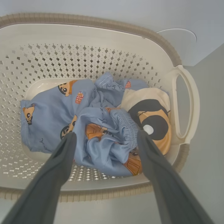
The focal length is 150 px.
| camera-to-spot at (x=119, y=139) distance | 18.9 cm |
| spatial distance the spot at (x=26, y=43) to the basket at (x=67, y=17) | 7.3 cm |
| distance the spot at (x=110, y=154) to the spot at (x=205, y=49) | 26.3 cm |
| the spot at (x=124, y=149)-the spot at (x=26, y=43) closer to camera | The spot at (x=124, y=149) |
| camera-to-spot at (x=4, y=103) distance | 23.1 cm |
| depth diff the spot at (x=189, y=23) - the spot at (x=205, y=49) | -6.8 cm |
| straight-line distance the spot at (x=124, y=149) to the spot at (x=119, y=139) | 1.4 cm |
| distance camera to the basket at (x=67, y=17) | 19.4 cm |
